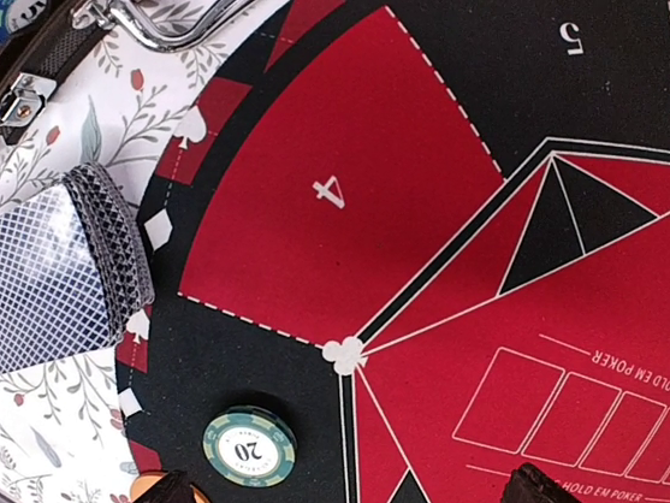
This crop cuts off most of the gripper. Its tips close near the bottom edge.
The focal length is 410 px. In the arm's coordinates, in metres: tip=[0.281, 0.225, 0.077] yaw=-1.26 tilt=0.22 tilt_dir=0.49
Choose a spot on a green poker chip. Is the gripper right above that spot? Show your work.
Green poker chip: at (250, 445)
Going straight down, the gripper lands at: (355, 379)
Offset right in the image ≈ -0.043 m
Offset up in the image ≈ -0.027 m
Image right, in the arm's axes = (cos(yaw), sin(yaw)) = (cos(-1.26), sin(-1.26)) = (0.306, -0.952)
Image up, in the arm's axes = (-sin(yaw), cos(yaw)) = (0.952, 0.306)
Move = offset right × image right + offset up × image up = -0.043 × (0.306, -0.952) + (-0.027) × (0.952, 0.306) = (-0.039, 0.033) m
Goal = tip + move = (0.281, 0.225) + (-0.039, 0.033) = (0.242, 0.258) m
Length of the move = √((-0.039)² + 0.033²) = 0.051 m
Lined up (within 0.02 m)? 0.051 ≥ 0.02, so no
